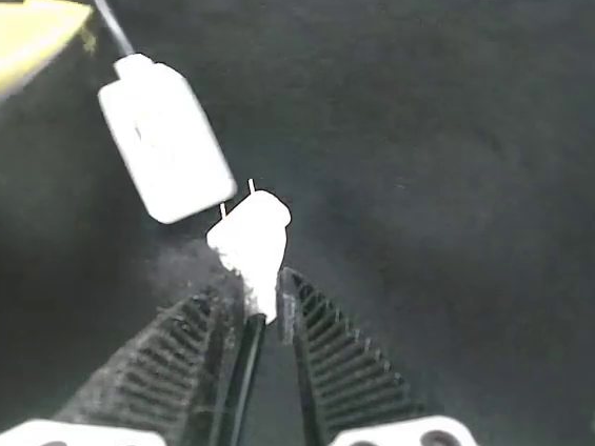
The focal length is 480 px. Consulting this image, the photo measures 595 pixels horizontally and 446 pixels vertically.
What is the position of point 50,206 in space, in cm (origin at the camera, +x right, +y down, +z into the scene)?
(-9.6, -0.6, 18.5)

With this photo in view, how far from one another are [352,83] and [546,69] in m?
0.073

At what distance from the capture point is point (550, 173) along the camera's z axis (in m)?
0.189

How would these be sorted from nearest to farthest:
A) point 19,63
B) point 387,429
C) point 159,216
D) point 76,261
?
point 387,429
point 19,63
point 159,216
point 76,261

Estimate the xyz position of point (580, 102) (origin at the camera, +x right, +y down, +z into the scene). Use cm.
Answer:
(10.8, -4.6, 18.5)

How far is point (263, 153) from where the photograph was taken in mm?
184

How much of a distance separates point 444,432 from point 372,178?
0.121 m

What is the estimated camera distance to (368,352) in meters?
0.098

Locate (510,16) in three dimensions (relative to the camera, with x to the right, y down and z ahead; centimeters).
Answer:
(7.8, -7.6, 17.9)

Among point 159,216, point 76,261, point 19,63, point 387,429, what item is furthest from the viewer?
point 76,261

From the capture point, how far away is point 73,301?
0.629ft

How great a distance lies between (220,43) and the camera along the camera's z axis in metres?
0.177

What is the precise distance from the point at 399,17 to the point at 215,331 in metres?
0.135

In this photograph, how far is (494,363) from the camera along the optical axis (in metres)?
0.201

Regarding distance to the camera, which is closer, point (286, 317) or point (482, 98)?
point (286, 317)

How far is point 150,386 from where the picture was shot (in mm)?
88

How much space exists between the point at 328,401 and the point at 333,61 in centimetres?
13.1

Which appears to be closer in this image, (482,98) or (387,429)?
(387,429)

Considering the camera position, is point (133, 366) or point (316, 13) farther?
point (316, 13)

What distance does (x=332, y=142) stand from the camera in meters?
0.184

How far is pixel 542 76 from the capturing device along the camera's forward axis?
0.183 m

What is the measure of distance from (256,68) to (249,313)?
0.319 ft

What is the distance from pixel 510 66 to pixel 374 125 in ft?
0.179
